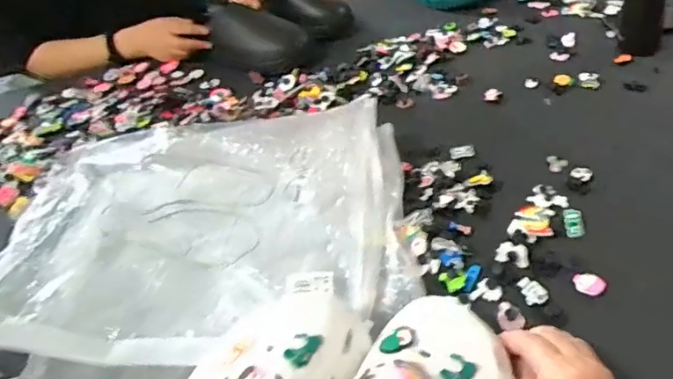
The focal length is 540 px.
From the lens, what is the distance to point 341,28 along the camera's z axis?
1.037m

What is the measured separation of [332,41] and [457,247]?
2.002 feet

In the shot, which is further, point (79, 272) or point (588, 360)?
point (79, 272)

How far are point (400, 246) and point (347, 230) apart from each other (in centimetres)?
6.0

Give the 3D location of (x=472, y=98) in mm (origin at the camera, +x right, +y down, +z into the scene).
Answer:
(204, -134, 776)

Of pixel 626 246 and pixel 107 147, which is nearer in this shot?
pixel 626 246

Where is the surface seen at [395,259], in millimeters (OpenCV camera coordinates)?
(62, 70, 548)

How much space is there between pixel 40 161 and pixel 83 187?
259 mm

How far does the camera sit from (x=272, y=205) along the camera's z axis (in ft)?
2.033

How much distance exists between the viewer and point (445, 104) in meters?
0.781

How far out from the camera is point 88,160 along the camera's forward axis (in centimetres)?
70.3

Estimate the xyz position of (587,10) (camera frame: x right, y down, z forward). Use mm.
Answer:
(470, -333, 932)

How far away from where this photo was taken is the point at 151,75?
103.5 centimetres

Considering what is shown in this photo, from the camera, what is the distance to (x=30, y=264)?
1.853 feet

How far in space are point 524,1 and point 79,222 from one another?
86.2 centimetres

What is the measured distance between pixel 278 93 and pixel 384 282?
0.429 metres

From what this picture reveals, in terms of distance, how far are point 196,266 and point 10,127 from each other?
566mm

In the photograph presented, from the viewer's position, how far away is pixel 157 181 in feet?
2.255

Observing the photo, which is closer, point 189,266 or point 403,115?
point 189,266

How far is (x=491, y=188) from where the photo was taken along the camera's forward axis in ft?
2.022

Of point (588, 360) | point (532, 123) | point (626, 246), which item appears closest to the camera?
point (588, 360)

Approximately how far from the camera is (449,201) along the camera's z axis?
608mm

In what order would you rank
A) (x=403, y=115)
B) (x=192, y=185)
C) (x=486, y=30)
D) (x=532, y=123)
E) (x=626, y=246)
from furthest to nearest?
(x=486, y=30) > (x=403, y=115) > (x=532, y=123) > (x=192, y=185) > (x=626, y=246)
